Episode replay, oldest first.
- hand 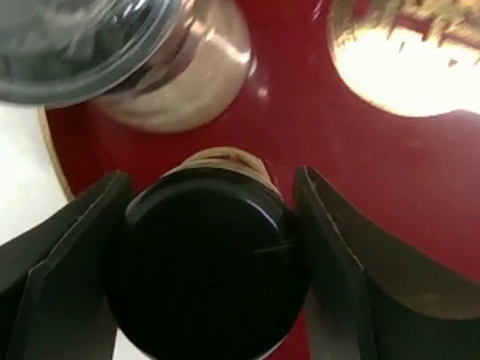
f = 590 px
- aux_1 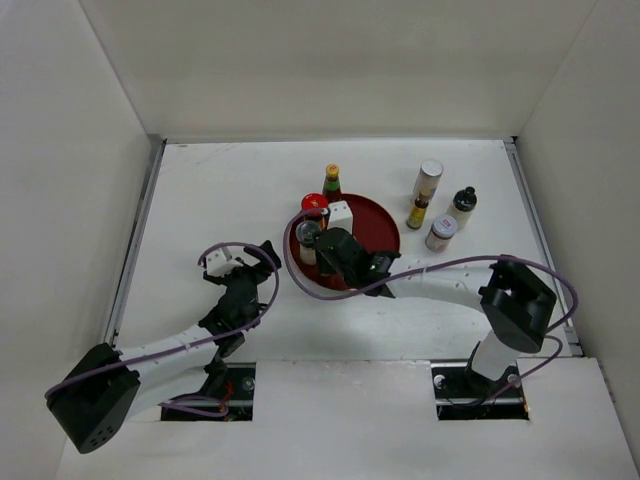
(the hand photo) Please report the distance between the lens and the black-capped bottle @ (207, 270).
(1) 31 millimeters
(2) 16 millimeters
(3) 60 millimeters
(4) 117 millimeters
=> (4)
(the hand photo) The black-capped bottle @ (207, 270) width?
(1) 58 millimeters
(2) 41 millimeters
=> (2)
